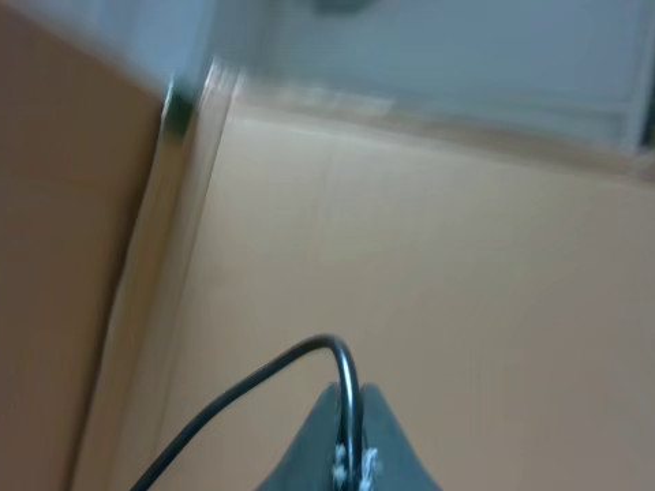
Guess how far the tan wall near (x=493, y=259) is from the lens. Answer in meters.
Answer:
0.461 m
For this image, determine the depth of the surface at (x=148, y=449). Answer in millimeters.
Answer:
515 mm
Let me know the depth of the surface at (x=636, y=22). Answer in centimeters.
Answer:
170.8 cm
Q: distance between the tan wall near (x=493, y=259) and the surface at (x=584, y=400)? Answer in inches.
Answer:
6.6 in
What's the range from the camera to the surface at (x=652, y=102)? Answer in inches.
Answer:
61.1 in
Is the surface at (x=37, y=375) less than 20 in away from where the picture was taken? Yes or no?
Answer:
yes
